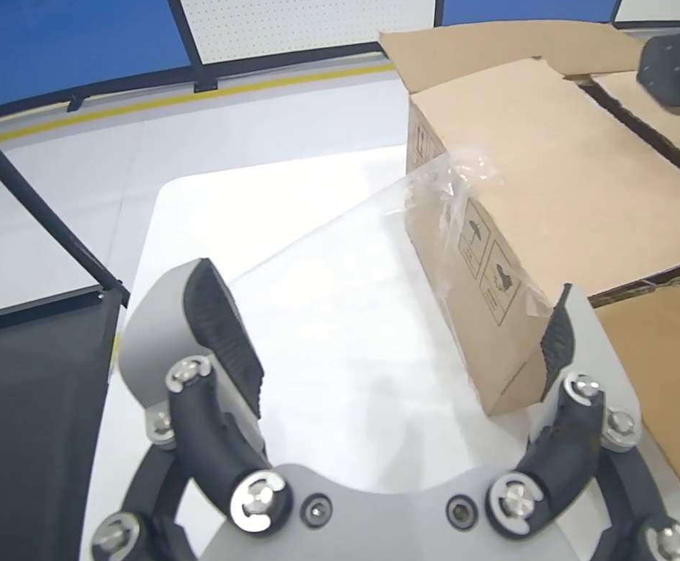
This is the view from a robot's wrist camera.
Relative to the surface at (x=567, y=233), the surface at (x=667, y=2) is further back by 74.5in.
Of the two, the surface at (x=264, y=15) and the surface at (x=430, y=315), the farther is the surface at (x=264, y=15).
Of the two, the surface at (x=454, y=240) and the surface at (x=227, y=39), the one nearest the camera is the surface at (x=454, y=240).
The surface at (x=288, y=394) appears at a camera distance of 12.2in.
The direct distance between the surface at (x=454, y=240) and the surface at (x=227, y=39) works out to 93.1in.
